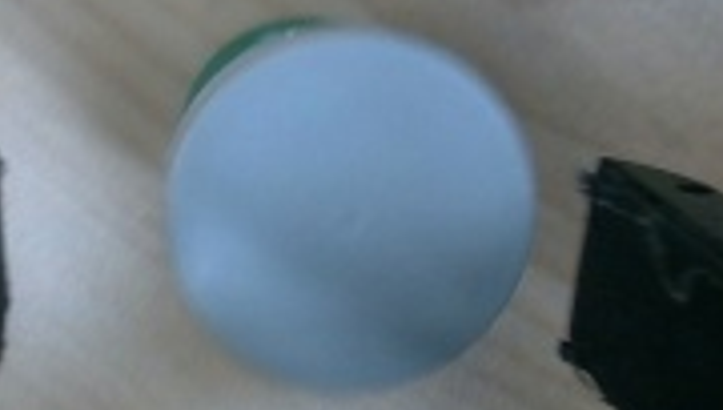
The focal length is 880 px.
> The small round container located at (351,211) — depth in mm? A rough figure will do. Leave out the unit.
97
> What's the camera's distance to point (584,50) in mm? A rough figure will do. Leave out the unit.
154
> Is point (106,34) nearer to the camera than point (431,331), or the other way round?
point (431,331)
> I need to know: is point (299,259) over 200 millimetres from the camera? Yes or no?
No.
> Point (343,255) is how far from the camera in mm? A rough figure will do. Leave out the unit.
98
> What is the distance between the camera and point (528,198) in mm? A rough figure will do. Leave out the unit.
100
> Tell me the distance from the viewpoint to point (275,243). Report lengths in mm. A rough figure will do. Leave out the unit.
96
